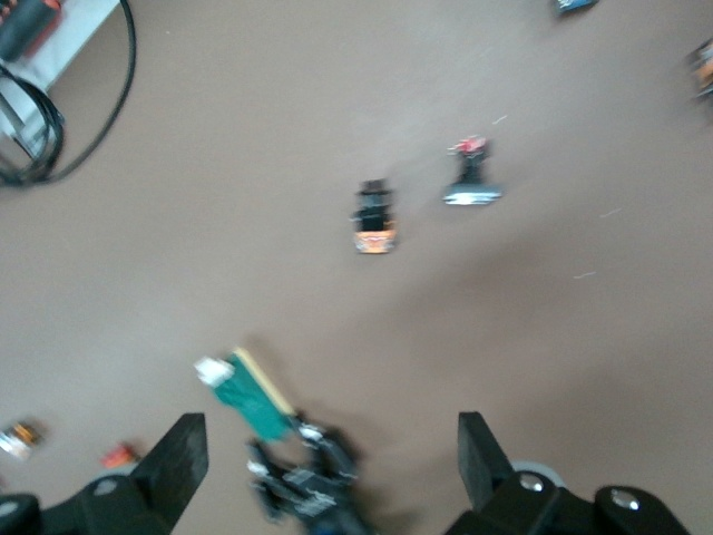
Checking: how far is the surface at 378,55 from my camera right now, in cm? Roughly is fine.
44 centimetres
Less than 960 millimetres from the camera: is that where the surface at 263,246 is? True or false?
true
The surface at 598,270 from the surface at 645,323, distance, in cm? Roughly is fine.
8 centimetres
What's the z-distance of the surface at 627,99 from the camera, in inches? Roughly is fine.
16 inches
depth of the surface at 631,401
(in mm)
473 millimetres
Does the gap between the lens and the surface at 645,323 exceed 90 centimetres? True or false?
false
